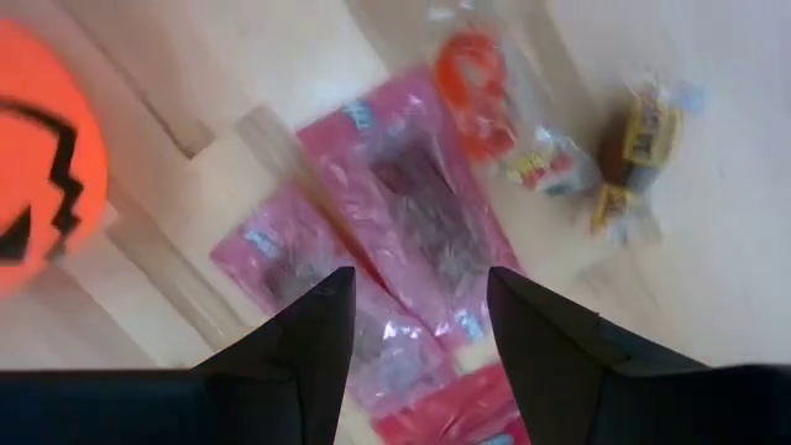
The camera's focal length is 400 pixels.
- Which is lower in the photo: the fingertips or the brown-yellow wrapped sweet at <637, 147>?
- the fingertips
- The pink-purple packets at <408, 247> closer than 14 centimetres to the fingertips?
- yes
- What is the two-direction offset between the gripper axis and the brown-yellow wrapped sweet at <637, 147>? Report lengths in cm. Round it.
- right: 8 centimetres, then up: 3 centimetres
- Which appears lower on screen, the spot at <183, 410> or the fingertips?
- the spot at <183, 410>
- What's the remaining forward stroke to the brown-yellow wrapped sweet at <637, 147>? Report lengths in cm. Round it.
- 5 centimetres
